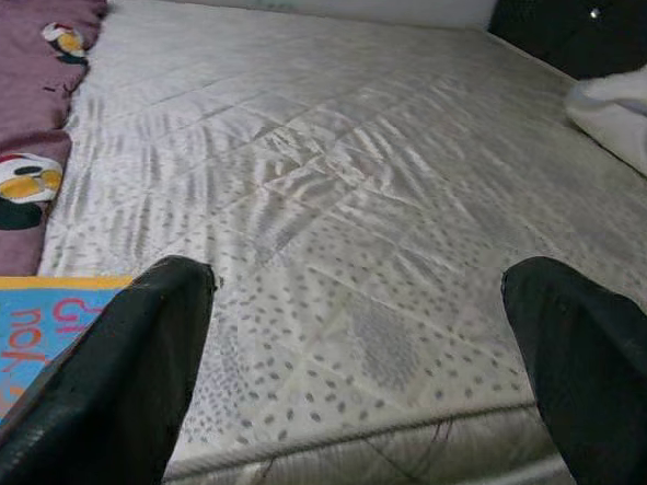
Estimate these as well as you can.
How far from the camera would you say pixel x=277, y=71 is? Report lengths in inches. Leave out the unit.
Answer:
35.6
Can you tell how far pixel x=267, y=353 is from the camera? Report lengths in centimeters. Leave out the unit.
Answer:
36.4
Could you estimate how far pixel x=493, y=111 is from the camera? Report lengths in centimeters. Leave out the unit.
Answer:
91.9
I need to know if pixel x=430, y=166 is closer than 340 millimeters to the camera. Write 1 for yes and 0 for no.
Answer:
0
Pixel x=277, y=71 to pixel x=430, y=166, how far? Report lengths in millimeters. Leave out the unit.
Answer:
411
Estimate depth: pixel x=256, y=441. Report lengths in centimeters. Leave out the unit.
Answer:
30.7
